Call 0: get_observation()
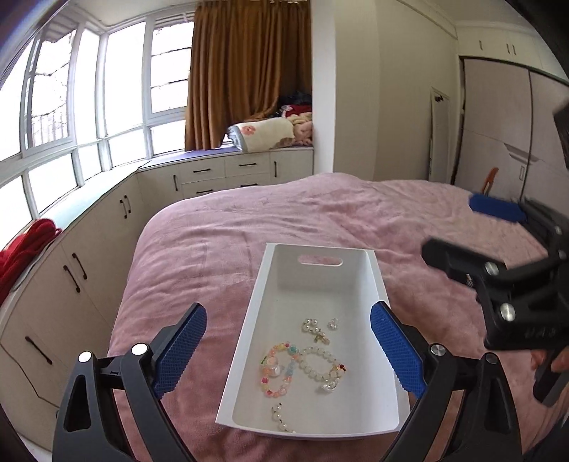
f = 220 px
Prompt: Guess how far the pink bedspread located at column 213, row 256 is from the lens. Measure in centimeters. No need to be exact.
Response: Around 48 cm

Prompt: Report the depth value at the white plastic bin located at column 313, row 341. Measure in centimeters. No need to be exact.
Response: Around 32 cm

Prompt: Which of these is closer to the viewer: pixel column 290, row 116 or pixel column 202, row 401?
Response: Pixel column 202, row 401

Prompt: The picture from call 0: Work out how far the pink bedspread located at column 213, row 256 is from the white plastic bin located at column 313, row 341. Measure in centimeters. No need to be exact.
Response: Around 29 cm

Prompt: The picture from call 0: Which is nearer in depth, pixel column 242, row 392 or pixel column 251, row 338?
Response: Pixel column 242, row 392

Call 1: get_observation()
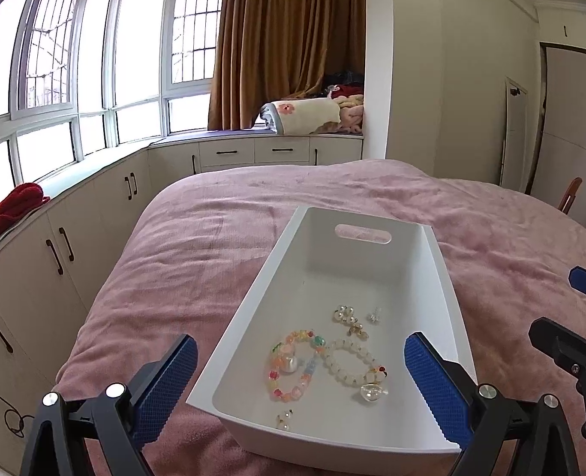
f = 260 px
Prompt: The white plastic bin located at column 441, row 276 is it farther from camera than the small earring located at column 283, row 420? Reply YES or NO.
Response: YES

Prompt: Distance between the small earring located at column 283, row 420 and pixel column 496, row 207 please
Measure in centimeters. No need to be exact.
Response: Around 94 cm

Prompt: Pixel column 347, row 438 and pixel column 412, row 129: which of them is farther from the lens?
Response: Pixel column 412, row 129

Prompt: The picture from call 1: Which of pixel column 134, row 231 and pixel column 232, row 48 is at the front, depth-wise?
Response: Pixel column 134, row 231

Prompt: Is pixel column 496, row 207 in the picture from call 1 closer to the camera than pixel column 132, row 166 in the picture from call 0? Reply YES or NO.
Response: YES

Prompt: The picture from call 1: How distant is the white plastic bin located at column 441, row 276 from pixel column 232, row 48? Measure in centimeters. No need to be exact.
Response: Around 211 cm

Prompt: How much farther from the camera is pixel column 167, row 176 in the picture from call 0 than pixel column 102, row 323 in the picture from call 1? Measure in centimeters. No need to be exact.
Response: 116 cm

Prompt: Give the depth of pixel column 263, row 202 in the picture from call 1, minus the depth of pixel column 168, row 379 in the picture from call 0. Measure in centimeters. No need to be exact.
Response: 52 cm

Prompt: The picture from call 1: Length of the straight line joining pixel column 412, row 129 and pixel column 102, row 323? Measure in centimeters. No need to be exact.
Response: Around 163 cm

